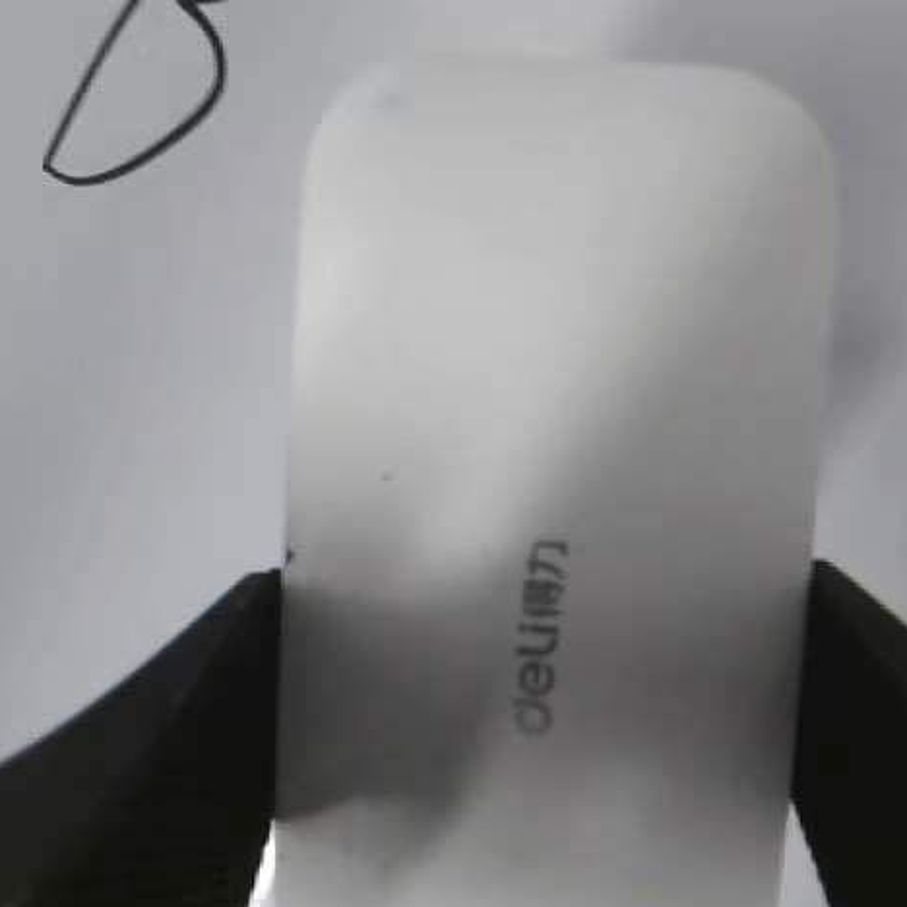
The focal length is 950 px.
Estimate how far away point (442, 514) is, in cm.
10.5
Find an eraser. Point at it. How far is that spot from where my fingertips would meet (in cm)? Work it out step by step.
Where the fingertips would meet: at (533, 629), depth ≈ 12.1 cm
Eraser: at (559, 446), depth ≈ 10.4 cm
Forward = object depth - fingertip depth = 10.4 - 12.1 = -1.7 cm
Right of the fingertips ≈ 0.3 cm
Down from the fingertips ≈ -2.4 cm
Total distance = √(forward² + right² + down²) = √((-1.7)² + 0.3² + (-2.4)²) = 3.0 cm
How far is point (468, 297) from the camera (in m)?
0.10
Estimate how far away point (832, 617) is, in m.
0.10
